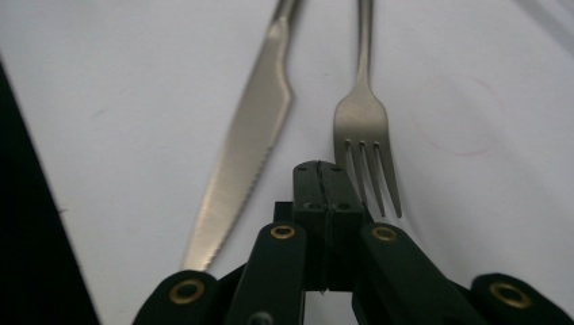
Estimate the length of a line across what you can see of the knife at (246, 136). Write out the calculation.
Actual span ≈ 2.0 cm
Edges: (229, 130), (272, 147)
Span in pixels = √((272 − 229)² + (147 − 130)²) = 46 px
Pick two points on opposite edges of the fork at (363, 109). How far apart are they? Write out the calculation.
Actual span ≈ 2.1 cm
Edges: (336, 114), (384, 107)
Span in pixels = √((384 − 336)² + (114 − 107)²) = 49 px
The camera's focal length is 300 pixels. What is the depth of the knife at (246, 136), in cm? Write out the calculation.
Distance from the camera = focal length × actual span ÷ span in pixels = 300 × 2.0 ÷ 46 = 13.0 cm
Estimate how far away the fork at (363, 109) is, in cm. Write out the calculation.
Distance from the camera = focal length × actual span ÷ span in pixels = 300 × 2.1 ÷ 49 = 12.9 cm
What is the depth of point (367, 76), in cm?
13.2
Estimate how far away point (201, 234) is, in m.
0.116
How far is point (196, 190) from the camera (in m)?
0.122
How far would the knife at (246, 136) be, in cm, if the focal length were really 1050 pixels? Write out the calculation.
Distance from the camera = focal length × actual span ÷ span in pixels = 1050 × 2.0 ÷ 46 = 45.7 cm
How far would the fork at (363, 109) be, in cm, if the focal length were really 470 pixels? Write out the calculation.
Distance from the camera = focal length × actual span ÷ span in pixels = 470 × 2.1 ÷ 49 = 20.1 cm
